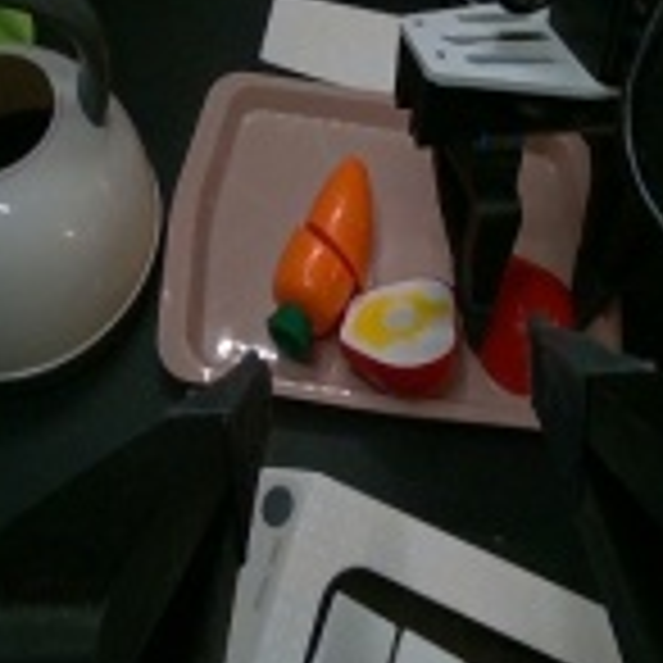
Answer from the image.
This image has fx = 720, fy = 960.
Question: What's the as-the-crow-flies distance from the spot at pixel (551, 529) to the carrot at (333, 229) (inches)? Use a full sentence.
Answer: The 3D distance between the spot at pixel (551, 529) and the carrot at (333, 229) comes to 5.3 inches.

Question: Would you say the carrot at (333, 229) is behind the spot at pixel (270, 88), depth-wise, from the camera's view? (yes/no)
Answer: No.

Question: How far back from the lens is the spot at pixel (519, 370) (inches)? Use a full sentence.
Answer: The camera sees the spot at pixel (519, 370) at a depth of 12.3 inches.

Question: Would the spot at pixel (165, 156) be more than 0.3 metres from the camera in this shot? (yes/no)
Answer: Yes.

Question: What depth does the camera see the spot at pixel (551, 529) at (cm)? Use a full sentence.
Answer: Along the camera's viewing axis, the spot at pixel (551, 529) is 29.9 centimetres out.

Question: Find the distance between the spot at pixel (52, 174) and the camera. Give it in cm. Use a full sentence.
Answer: Along the camera's viewing axis, the spot at pixel (52, 174) is 28.7 centimetres out.

